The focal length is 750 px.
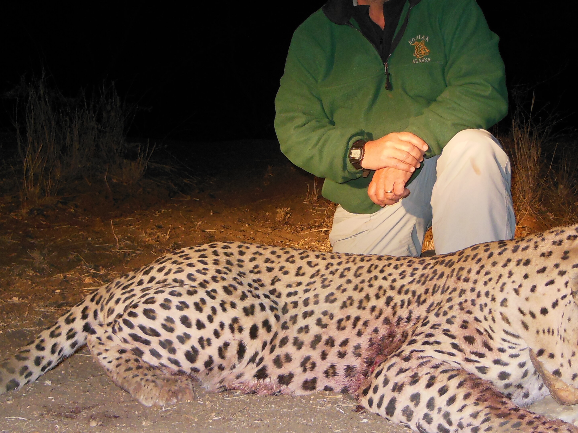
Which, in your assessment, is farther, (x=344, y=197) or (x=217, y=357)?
(x=344, y=197)

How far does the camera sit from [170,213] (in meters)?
6.17

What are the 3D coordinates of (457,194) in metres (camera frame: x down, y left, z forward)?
(-0.11, -0.81, 3.58)

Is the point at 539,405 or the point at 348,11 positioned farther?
the point at 348,11

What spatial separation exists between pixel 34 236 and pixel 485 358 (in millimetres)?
3624

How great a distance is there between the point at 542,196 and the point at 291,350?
3640mm

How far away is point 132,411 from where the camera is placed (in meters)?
2.96

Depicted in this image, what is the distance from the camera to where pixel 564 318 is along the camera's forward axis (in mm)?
2616

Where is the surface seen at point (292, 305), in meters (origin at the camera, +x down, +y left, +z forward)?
(0.38, -0.02, 3.28)

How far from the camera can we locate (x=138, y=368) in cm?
316

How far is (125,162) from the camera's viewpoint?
22.5 ft

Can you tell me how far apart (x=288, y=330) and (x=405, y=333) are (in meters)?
0.51

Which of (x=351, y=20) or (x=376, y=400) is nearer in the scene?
(x=376, y=400)

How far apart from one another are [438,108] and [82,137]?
13.9ft

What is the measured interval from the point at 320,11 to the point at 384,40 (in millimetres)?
452

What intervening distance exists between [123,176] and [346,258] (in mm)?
3745

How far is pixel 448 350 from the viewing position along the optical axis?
111 inches

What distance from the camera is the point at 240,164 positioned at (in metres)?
8.33

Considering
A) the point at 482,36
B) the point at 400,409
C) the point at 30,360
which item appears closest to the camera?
the point at 400,409

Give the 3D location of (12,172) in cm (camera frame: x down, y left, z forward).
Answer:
(-39, 241, 665)

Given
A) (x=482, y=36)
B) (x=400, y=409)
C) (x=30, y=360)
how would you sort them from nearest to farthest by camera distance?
(x=400, y=409) → (x=30, y=360) → (x=482, y=36)

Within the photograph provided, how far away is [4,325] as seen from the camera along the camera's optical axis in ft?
12.9

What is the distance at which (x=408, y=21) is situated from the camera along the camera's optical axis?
3.93 meters
